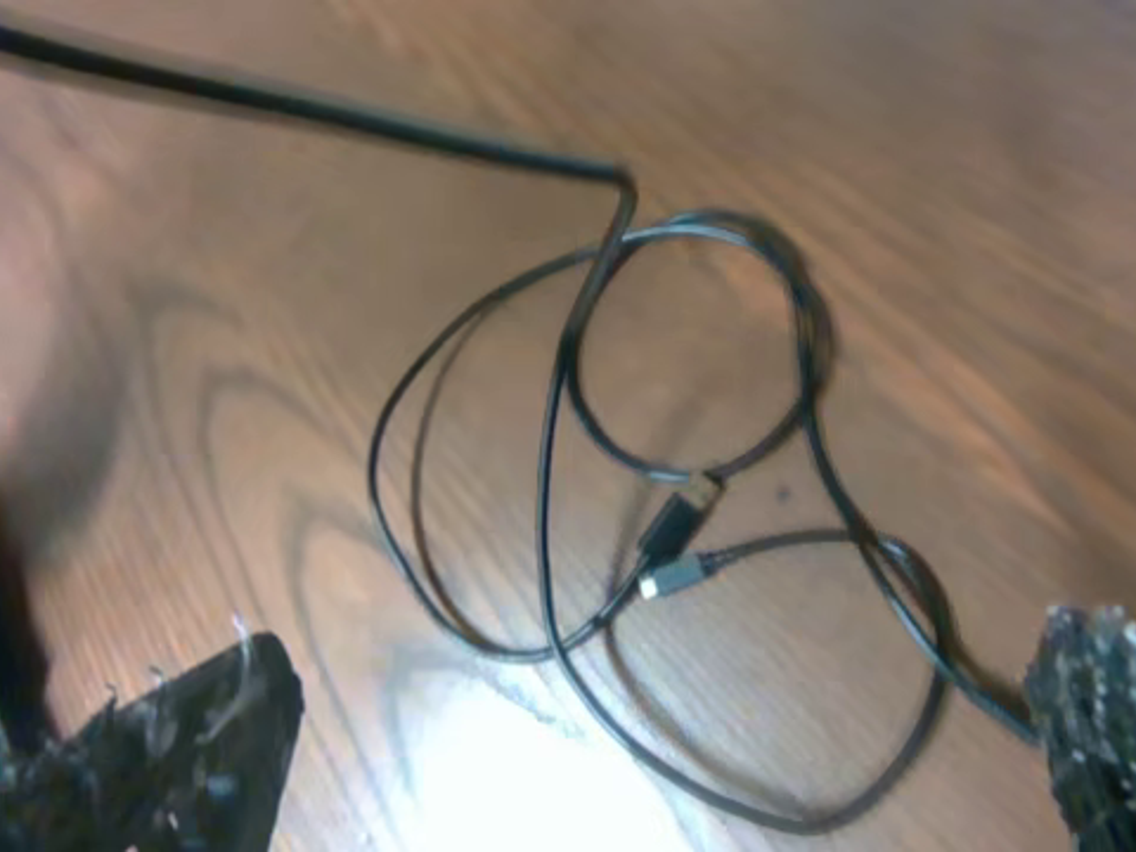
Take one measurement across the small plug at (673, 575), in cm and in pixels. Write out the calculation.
True size ≈ 3.0 cm
Endpoints: (639, 590), (707, 562)
Apparent size = sqrt((707 - 639)^2 + (590 - 562)^2) = 74 px
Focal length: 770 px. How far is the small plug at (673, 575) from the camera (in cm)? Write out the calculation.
Distance from the camera = focal length * true size / apparent size = 770 * 3.0 / 74 = 31.2 cm
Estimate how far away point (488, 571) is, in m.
0.34
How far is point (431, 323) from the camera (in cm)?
39.5
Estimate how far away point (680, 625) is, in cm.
30.3
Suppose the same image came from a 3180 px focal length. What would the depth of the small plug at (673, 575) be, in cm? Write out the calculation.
Distance from the camera = focal length * true size / apparent size = 3180 * 3.0 / 74 = 128.9 cm
